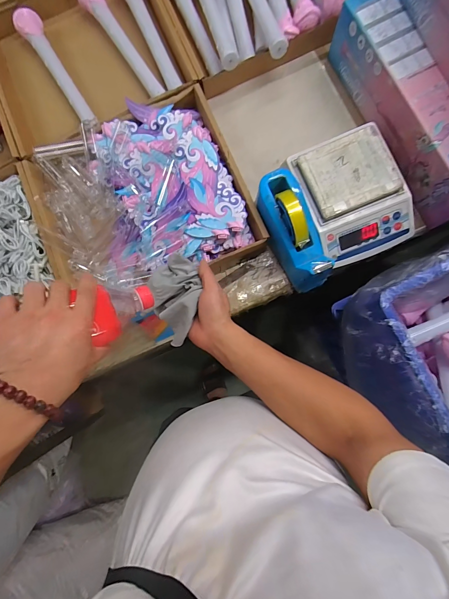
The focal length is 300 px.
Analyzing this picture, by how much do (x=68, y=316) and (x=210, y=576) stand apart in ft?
0.779

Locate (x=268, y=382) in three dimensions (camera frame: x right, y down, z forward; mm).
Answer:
(55, 104, 371)

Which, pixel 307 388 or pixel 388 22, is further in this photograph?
pixel 388 22

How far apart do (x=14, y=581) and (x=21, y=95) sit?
136.8 centimetres

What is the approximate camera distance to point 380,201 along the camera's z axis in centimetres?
52.1

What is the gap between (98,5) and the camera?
24.68 inches

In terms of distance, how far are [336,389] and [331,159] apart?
1.301ft

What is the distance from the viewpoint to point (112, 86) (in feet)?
2.202

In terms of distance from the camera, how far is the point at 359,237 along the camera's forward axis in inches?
21.42

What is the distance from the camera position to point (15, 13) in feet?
2.054

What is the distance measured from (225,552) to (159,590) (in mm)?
49

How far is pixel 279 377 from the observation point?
0.367 metres

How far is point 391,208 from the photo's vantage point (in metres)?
0.528

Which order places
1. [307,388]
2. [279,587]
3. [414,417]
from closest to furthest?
[279,587] < [307,388] < [414,417]

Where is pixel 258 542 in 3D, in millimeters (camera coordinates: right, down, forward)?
(24, 174, 214)

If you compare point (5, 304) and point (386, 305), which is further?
point (386, 305)

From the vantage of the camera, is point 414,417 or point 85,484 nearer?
point 414,417

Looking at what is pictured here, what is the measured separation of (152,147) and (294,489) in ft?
1.912

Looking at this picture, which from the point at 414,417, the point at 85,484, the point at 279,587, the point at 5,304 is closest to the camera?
the point at 279,587

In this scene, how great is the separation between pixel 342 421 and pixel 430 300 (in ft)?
1.200

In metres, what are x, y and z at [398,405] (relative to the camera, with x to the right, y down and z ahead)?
(0.281, 0.171, 0.479)

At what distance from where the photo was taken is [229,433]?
1.095 ft

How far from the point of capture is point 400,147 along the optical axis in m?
0.552
